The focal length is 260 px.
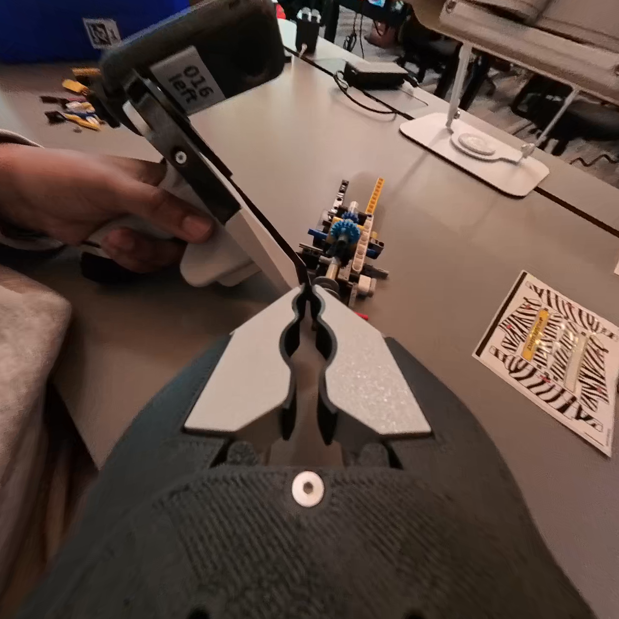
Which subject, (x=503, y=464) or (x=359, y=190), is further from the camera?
(x=359, y=190)

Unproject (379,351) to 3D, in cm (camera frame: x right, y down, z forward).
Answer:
(2.4, 1.4, 8.8)

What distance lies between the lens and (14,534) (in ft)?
0.38

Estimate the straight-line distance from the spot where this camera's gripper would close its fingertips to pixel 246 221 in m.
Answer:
0.05

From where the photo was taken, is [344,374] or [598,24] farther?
[598,24]

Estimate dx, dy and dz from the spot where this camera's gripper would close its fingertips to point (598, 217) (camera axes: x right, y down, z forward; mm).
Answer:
(419, -119, 224)

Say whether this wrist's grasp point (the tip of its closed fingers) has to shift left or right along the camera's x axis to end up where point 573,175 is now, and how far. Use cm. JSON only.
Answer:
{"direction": "right", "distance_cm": 45.5}

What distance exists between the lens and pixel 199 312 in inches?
7.67

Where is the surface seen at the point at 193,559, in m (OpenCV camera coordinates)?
(-0.019, 0.040, 0.041)

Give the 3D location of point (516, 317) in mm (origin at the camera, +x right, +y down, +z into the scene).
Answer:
(193, 7, 243)

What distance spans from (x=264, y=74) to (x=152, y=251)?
0.14m

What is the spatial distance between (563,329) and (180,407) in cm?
32.3

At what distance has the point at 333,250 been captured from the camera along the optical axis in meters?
0.20

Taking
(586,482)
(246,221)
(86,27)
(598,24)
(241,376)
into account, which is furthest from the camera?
(86,27)

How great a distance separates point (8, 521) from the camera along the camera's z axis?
0.11 m

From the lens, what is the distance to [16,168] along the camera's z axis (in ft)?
0.47

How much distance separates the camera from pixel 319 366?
0.613 ft

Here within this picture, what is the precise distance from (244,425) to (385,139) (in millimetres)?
473

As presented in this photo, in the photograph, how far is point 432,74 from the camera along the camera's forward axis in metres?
2.75

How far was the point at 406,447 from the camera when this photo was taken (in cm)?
6.1

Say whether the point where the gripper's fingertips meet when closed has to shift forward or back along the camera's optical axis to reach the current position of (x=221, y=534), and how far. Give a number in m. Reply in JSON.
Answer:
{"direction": "back", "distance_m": 0.109}

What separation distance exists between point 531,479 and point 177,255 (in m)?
0.28

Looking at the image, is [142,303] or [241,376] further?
[142,303]

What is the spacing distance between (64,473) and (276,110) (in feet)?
1.59

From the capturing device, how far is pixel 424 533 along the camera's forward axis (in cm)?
4.4

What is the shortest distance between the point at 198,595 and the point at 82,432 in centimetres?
15.4

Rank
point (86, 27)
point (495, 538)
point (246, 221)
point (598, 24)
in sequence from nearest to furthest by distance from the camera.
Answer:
1. point (495, 538)
2. point (246, 221)
3. point (598, 24)
4. point (86, 27)
